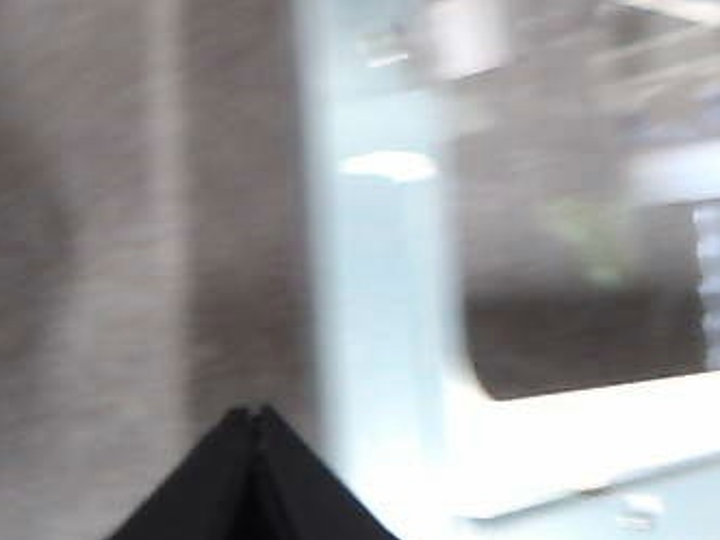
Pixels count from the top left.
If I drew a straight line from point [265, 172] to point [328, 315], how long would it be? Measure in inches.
About 2.3 inches
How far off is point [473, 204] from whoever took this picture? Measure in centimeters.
About 26.2 centimeters
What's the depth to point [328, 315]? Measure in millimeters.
About 165 millimeters
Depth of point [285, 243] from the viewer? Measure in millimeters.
About 218 millimeters
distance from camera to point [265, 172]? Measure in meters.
About 0.214 meters
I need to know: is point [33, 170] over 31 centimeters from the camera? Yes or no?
No
